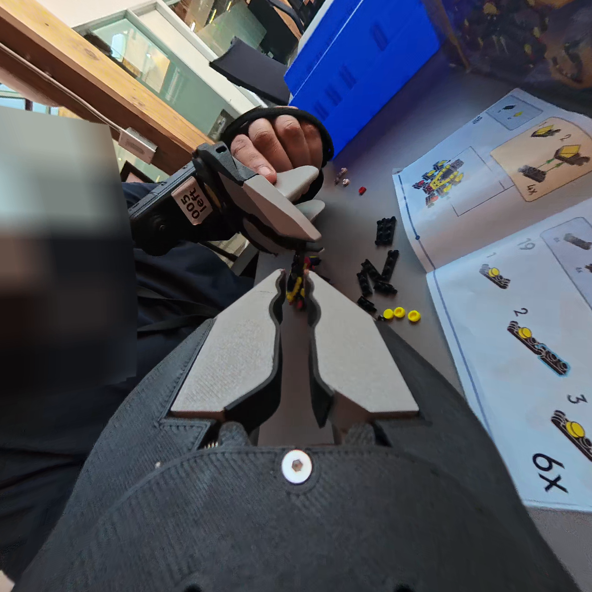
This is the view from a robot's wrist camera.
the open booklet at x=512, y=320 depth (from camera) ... 13 centimeters.
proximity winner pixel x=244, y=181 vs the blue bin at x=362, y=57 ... Pixel x=244, y=181.
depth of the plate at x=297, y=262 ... 16 centimeters.
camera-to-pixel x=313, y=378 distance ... 8 centimeters.
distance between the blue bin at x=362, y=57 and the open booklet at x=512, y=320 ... 34 centimeters.
